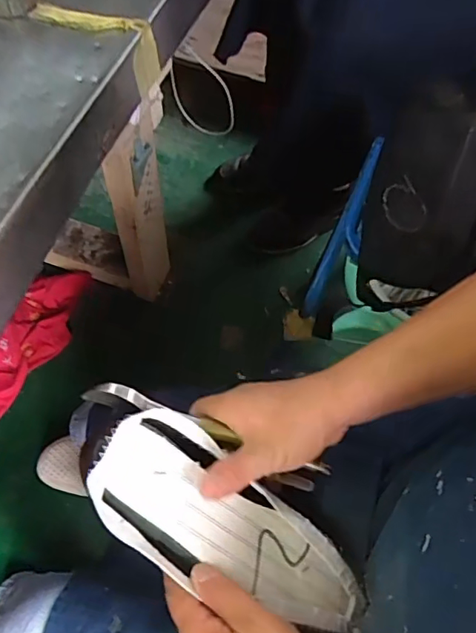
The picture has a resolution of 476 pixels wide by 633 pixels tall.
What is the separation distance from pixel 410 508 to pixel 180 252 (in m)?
0.91

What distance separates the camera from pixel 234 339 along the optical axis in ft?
3.95

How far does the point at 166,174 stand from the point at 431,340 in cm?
112.7

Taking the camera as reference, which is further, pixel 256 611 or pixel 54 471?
pixel 54 471

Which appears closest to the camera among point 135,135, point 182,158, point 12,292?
point 12,292

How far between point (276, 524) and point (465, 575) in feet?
0.46

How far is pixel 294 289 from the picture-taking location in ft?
3.94

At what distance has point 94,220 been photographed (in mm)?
1296

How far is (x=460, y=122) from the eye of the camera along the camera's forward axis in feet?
2.17

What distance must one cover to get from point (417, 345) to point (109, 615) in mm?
321

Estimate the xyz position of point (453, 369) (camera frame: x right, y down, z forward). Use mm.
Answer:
(144, 38, 370)

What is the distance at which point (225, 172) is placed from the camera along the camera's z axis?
133.2 centimetres

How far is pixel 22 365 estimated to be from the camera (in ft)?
3.55

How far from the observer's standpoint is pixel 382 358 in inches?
14.97

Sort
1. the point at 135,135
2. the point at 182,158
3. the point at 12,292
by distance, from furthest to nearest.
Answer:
1. the point at 182,158
2. the point at 135,135
3. the point at 12,292

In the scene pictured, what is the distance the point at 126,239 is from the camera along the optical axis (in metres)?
0.97

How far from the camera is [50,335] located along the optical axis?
3.588ft

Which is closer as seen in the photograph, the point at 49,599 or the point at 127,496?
the point at 127,496

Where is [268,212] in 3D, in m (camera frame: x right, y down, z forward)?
(0.069, -0.249, 1.348)

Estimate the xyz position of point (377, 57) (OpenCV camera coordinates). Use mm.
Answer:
(210, -391, 893)

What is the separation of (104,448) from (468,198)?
20.61 inches

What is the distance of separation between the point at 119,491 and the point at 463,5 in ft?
2.60

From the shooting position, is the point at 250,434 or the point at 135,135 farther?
the point at 135,135
